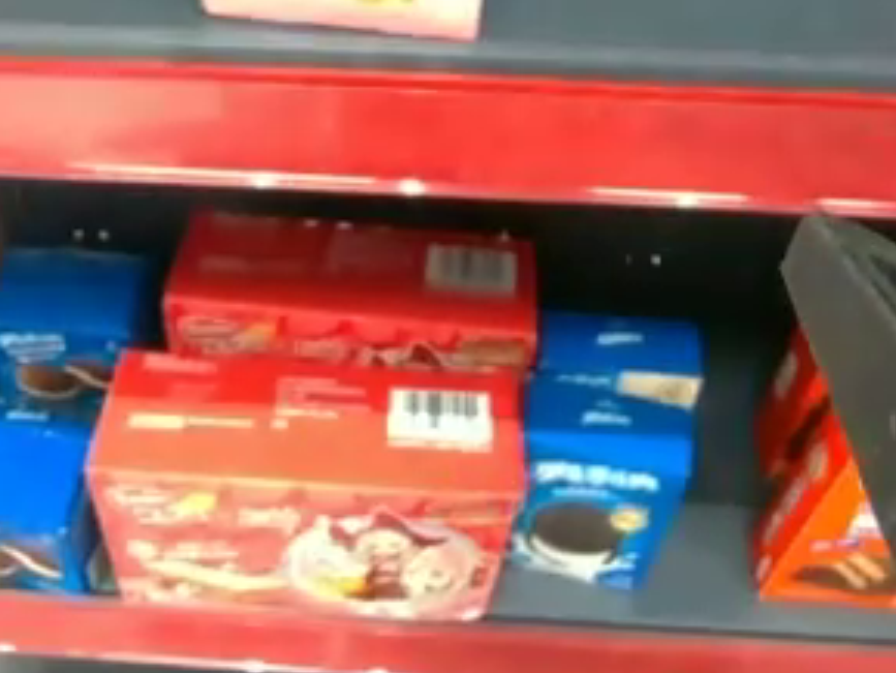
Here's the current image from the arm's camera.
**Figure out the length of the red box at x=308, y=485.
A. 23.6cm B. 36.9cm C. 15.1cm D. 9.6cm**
A

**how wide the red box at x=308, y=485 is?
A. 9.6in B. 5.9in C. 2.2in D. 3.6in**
B

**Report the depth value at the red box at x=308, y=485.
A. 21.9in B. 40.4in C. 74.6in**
A

